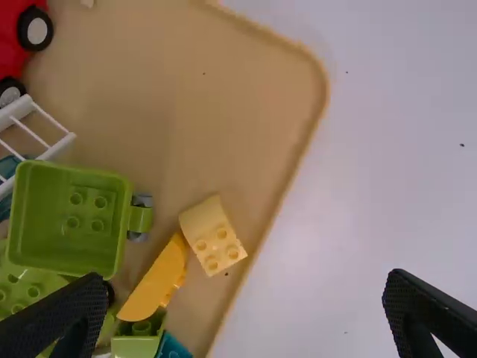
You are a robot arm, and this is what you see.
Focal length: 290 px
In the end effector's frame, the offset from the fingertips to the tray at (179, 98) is 0.048 m left, 0.034 m up and 0.148 m forward.
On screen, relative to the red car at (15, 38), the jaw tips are lower.
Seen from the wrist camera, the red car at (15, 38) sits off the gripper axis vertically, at 0.074 m up.
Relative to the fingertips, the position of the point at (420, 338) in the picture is lower.
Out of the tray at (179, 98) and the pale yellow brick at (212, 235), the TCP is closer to the pale yellow brick.
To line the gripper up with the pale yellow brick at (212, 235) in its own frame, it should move 0.023 m left and 0.050 m down.
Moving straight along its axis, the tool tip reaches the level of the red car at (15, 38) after 0.134 m.
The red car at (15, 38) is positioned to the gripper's left.
